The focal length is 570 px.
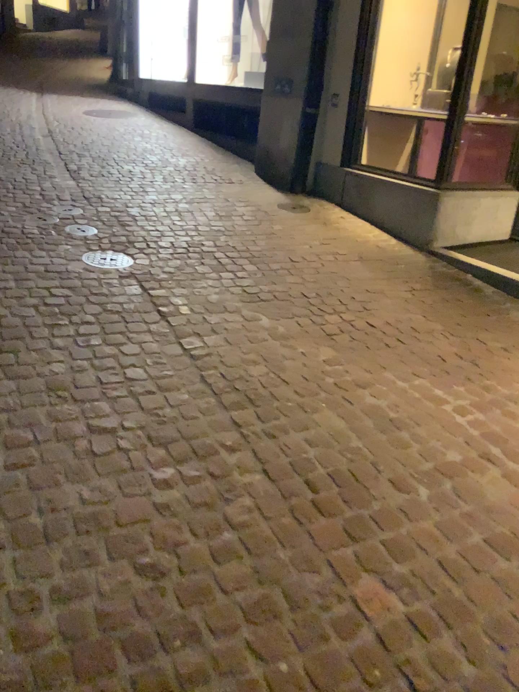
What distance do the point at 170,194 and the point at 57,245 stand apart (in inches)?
58.4

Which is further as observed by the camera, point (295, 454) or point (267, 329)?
point (267, 329)

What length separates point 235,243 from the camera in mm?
4004

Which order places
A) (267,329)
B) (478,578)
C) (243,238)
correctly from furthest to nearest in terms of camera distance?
(243,238)
(267,329)
(478,578)

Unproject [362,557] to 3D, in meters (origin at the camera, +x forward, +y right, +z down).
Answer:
(1.69, 0.31, 0.65)

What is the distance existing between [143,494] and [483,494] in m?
1.17

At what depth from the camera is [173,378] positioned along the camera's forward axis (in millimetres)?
2395

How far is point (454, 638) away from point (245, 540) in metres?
0.61

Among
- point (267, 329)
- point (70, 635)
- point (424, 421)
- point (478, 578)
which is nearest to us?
point (70, 635)

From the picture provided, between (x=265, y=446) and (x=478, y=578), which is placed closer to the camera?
(x=478, y=578)

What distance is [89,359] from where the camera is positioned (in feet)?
7.95

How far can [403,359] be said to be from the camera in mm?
2814

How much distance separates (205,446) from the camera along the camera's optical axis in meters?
2.05

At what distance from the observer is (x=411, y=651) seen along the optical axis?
144cm

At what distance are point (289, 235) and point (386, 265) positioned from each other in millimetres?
773

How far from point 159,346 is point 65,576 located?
1263mm

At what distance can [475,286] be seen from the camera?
384 cm

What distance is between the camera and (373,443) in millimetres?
2182

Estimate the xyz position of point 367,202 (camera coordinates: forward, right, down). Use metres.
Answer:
(4.85, 0.93, -1.15)

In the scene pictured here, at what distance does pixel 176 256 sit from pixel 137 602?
2501 millimetres

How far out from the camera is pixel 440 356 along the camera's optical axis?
2.89m

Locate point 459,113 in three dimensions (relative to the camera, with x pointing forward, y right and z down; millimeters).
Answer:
(4082, 1440, -1611)

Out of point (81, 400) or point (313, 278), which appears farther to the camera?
point (313, 278)
